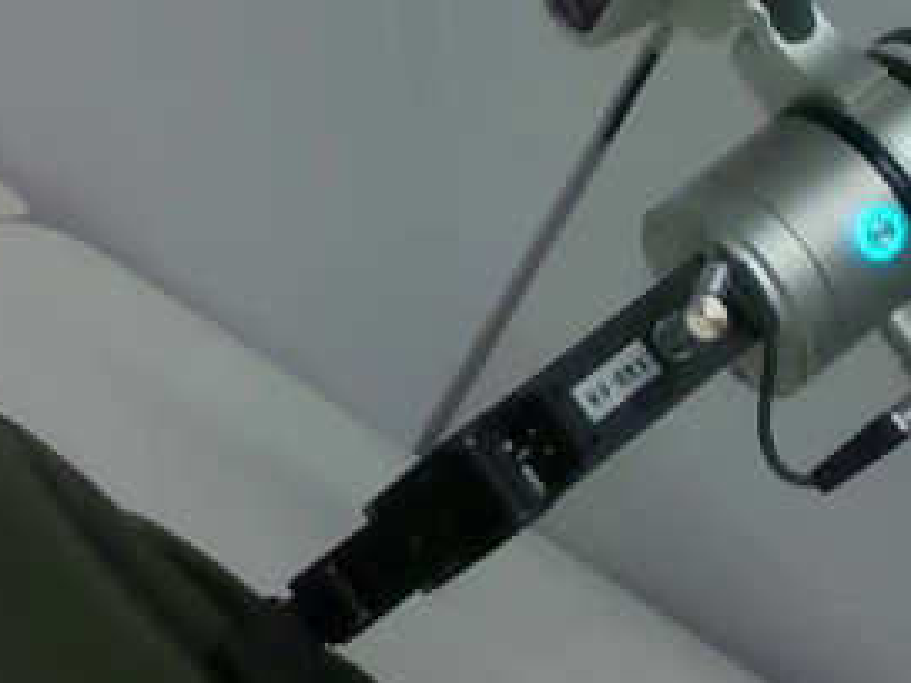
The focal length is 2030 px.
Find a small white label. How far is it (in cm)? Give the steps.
Position in the image: (627, 369)
Edge pixels: (585, 405), (651, 354)
Size in the image = √((651 − 585)² + (405 − 354)²) = 83 px
Real size ≈ 2.1 cm
Depth = focal length × real size / size in the image = 2030 × 2.1 / 83 = 51.4 cm
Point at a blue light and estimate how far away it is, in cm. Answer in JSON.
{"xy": [882, 232], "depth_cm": 52.3}
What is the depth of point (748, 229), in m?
0.514
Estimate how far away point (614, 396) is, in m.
0.501
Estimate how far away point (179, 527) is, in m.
0.650
